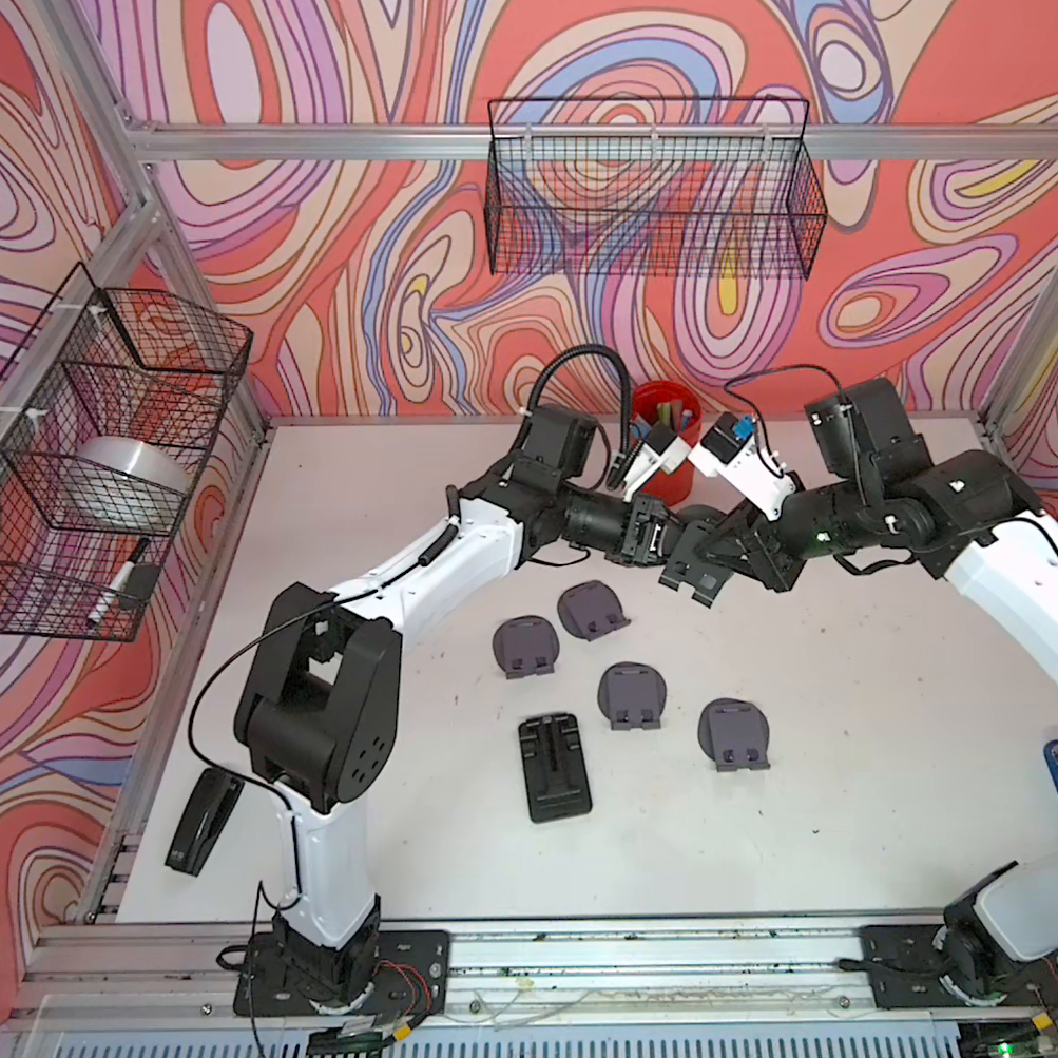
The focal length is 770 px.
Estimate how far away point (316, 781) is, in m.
0.501
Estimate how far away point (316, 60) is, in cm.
86.2
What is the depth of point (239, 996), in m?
0.732
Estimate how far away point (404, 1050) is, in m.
0.712
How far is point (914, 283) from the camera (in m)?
1.095
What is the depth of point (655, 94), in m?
0.900
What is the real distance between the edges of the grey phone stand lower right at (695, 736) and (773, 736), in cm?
8.9
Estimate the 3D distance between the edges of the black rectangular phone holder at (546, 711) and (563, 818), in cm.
11.5
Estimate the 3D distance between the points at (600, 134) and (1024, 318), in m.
0.685
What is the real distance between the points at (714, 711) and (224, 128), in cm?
89.5
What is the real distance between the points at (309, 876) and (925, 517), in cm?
51.8
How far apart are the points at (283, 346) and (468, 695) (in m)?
0.603
